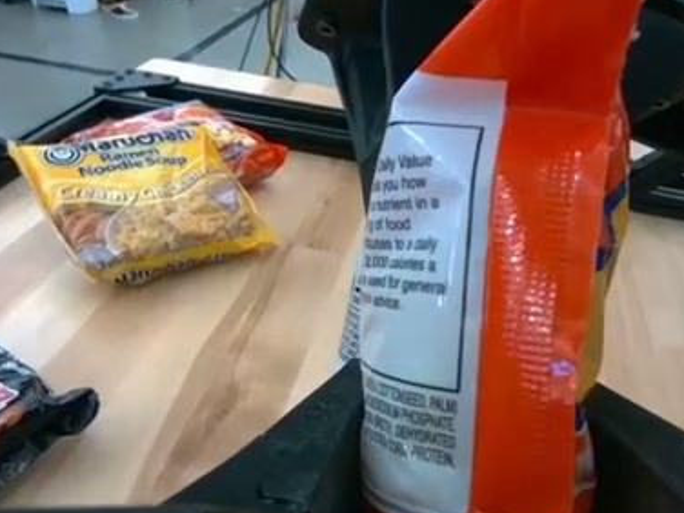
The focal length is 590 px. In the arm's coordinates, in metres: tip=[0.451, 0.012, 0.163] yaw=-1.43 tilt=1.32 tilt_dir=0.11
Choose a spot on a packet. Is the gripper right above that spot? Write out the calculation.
Packet: at (501, 262)
Going straight down, the gripper lands at: (459, 386)
Gap right in the picture ≈ -0.003 m
Gap up in the picture ≈ -0.017 m (measured parallel to the ground, though from here the point appears above the landing spot)
Picture right, in the arm's axes = (cos(yaw), sin(yaw)) = (cos(-1.43), sin(-1.43)) = (0.140, -0.990)
Picture up, in the arm's axes = (-sin(yaw), cos(yaw)) = (0.990, 0.140)
Move = gap right × picture right + gap up × picture up = -0.003 × (0.140, -0.990) + (-0.017) × (0.990, 0.140) = (-0.017, 0.001) m
New position = tip + move = (0.451, 0.012) + (-0.017, 0.001) = (0.434, 0.013) m
Length of the move = √((-0.017)² + 0.001²) = 0.017 m
Lined up (within 0.02 m)? 0.017 < 0.02, so yes
